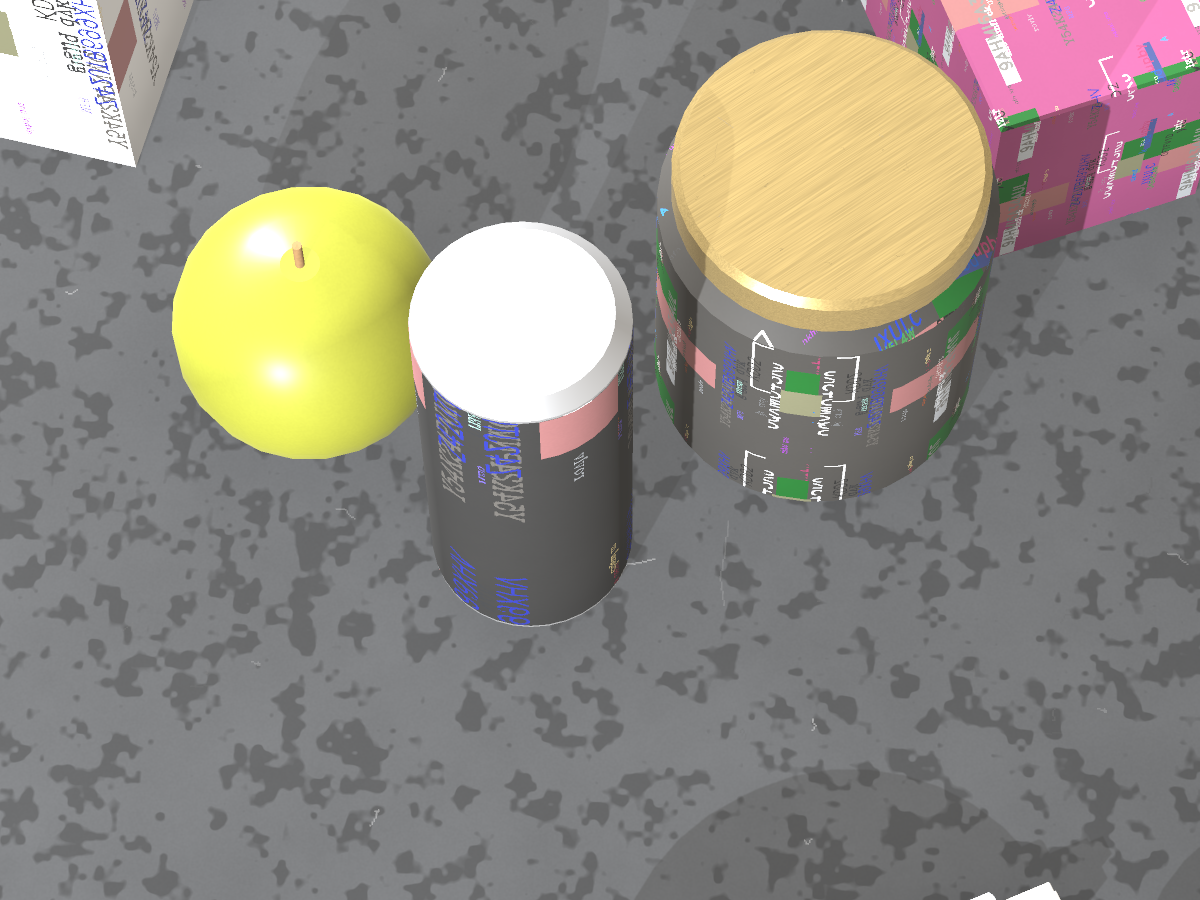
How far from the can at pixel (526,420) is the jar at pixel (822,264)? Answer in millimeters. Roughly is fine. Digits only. 88
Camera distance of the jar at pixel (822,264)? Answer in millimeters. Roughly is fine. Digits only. 920
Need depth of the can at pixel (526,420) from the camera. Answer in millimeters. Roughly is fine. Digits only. 884
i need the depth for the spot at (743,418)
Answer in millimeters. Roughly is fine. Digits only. 977
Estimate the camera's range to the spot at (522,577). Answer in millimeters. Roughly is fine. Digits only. 968
